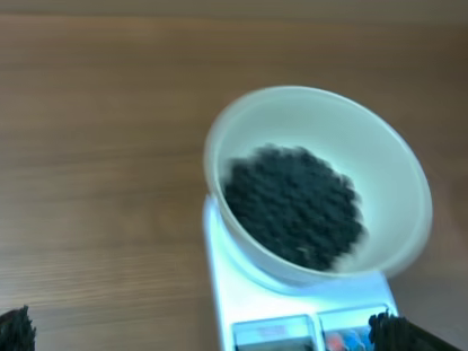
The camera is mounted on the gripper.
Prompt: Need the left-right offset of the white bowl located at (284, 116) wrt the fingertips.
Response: From here, 7 centimetres right.

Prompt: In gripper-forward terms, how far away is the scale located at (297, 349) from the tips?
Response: About 14 centimetres.

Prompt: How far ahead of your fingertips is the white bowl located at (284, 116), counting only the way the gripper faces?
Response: About 26 centimetres.

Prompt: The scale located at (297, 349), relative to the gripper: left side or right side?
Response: Looks like right.

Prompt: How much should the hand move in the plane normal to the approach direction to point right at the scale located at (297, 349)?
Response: You'd move 7 centimetres right and 16 centimetres down.

